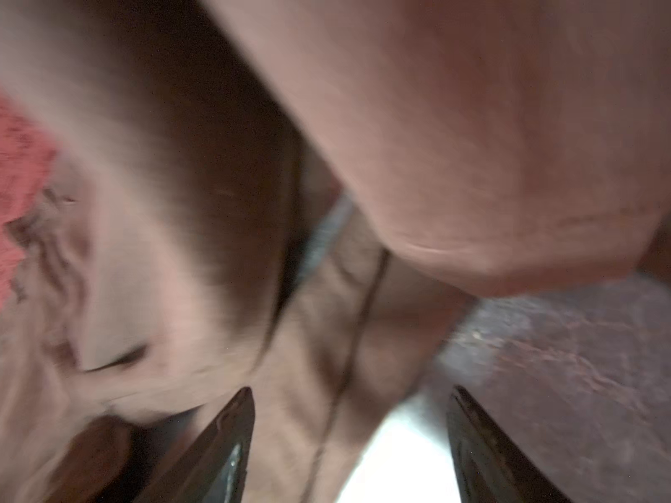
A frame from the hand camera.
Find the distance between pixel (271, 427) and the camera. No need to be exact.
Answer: 14 centimetres
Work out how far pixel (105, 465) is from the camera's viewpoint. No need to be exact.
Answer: 18 centimetres
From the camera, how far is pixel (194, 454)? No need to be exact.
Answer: 7 centimetres
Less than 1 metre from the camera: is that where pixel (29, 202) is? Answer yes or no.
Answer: yes
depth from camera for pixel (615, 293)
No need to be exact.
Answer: 9 centimetres
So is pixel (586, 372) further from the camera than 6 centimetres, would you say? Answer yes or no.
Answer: yes
